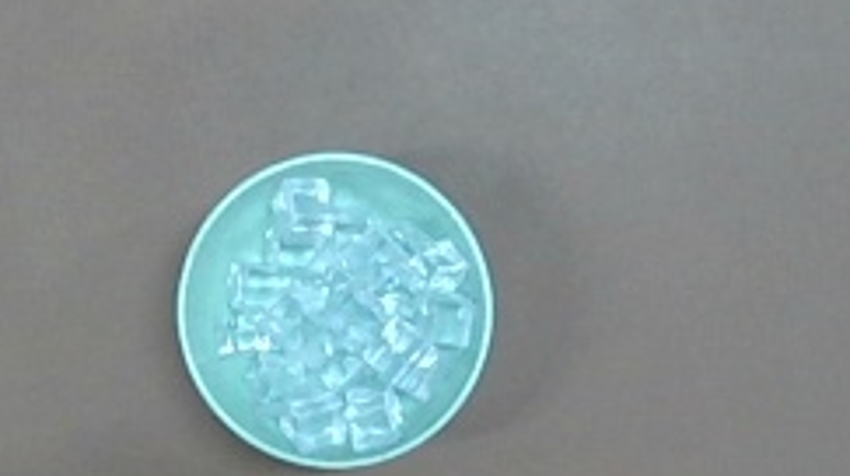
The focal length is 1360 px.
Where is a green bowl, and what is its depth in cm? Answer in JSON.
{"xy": [334, 320], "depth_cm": 59.4}
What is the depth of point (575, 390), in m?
0.630
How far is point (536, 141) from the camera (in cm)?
61.2
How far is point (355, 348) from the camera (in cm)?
59.4
